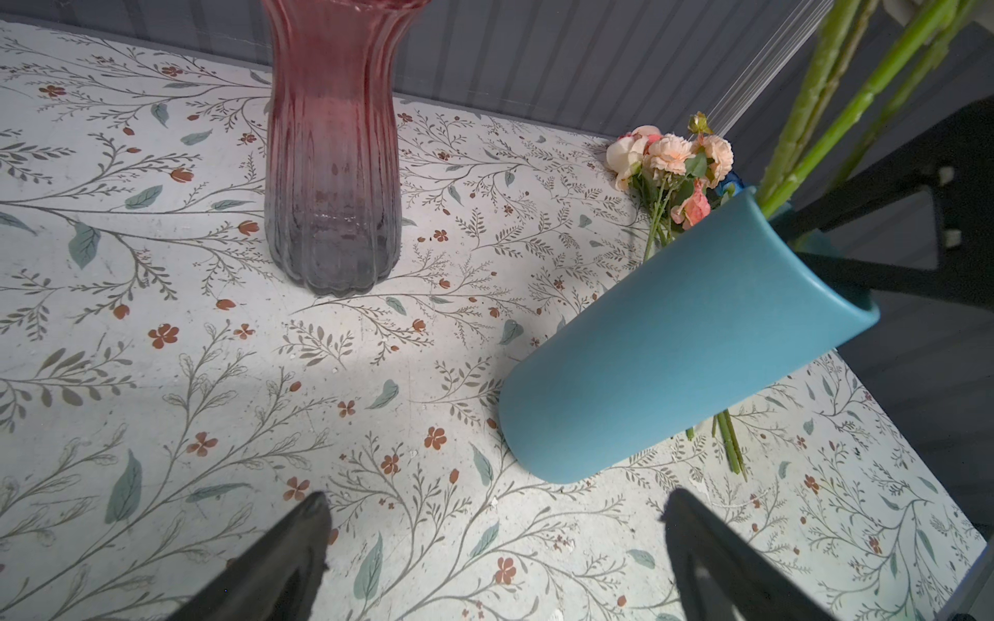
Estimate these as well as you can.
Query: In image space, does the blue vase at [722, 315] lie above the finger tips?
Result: Yes.
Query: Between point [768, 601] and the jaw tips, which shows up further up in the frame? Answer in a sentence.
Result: The jaw tips are further up in the frame.
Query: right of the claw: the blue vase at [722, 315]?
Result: Yes.
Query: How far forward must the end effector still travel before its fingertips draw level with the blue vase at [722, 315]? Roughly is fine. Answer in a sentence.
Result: The axial distance from the jaws to the blue vase at [722, 315] is 3 in.
